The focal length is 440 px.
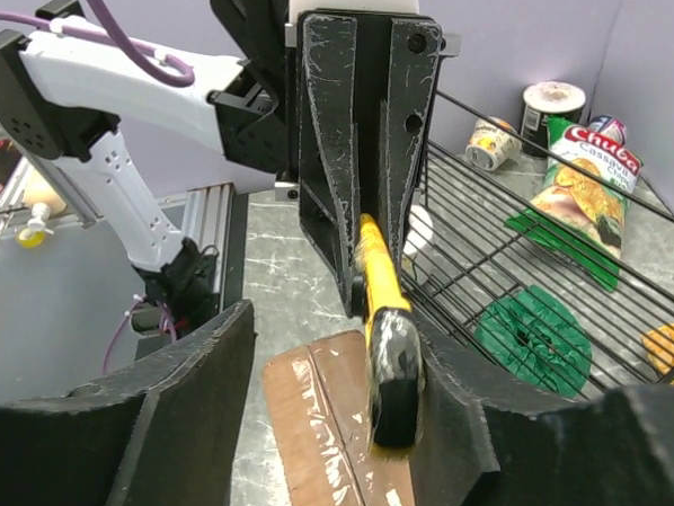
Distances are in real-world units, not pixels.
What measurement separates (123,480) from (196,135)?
326 mm

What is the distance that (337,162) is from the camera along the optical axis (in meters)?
0.187

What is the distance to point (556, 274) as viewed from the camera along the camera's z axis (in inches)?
26.13

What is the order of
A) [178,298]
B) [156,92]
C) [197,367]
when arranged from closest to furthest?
[197,367] < [156,92] < [178,298]

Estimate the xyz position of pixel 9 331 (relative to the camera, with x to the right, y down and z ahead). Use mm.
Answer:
(-568, 137, 761)

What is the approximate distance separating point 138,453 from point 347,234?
0.130 metres

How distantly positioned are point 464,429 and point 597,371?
607 millimetres

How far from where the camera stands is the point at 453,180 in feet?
2.717

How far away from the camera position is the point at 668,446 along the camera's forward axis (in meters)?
0.030

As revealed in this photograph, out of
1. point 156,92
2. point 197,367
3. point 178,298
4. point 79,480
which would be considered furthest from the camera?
point 178,298

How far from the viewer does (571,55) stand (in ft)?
2.537

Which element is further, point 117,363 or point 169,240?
point 117,363

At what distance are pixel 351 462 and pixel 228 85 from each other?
0.295 metres

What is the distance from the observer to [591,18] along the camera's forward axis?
728 millimetres

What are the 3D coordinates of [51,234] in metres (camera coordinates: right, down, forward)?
(-0.592, -0.037, 0.910)

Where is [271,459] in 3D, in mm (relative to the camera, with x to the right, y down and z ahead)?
(-84, 262, 558)

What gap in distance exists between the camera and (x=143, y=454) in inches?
2.56

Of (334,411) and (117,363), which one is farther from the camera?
(117,363)

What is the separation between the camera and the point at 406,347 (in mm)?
97

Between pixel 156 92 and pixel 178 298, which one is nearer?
pixel 156 92

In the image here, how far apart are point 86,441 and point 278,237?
2.495 feet

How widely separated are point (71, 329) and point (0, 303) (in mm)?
190

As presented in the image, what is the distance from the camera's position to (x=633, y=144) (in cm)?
76.2
